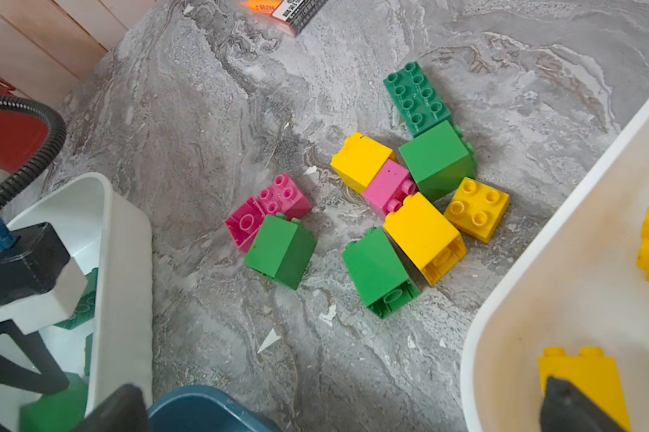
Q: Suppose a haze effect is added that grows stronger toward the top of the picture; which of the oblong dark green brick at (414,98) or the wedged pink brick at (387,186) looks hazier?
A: the oblong dark green brick
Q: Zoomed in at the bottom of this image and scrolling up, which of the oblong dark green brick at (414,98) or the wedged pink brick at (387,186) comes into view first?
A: the wedged pink brick
